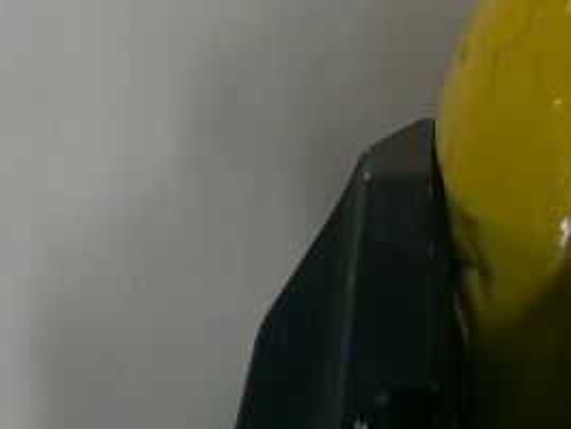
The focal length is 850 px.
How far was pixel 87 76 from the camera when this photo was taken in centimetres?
12.0

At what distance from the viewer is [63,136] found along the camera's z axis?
0.118 m

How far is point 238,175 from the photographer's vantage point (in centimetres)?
11.2

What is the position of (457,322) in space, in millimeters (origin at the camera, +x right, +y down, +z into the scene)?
(14, 9, 72)

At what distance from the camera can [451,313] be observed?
0.069 metres

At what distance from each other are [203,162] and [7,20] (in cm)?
3.7

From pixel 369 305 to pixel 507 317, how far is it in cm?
1.4

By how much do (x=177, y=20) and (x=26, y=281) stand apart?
0.039 metres

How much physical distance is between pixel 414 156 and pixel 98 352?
5.2cm

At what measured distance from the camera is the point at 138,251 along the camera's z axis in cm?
11.2

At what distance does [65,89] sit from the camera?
12.0 cm

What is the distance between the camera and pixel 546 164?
0.224ft

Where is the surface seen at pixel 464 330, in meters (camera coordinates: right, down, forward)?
(0.015, 0.010, 0.072)

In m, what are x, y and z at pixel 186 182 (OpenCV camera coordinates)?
(-0.012, -0.004, 0.113)

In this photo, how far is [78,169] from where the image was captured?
0.117m

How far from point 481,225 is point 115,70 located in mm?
66

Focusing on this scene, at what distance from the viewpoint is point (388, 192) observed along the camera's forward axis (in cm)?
7.0
